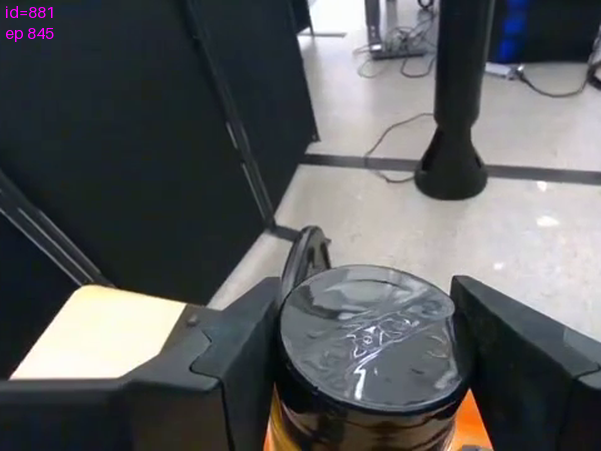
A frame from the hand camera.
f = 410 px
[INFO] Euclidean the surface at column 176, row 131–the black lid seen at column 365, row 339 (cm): 96.8
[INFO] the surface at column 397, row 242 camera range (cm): 130.4
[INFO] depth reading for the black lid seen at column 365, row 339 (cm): 8.6
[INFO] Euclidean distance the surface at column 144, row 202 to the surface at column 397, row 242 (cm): 76.8
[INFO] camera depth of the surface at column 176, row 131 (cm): 97.1
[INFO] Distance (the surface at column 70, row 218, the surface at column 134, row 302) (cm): 60.1
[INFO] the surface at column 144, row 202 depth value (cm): 93.9
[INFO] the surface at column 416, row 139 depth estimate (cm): 163.4
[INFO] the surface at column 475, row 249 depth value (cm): 122.0
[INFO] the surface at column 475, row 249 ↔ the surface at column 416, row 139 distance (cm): 59.7
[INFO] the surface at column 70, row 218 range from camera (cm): 80.0
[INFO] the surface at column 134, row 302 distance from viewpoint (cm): 29.7
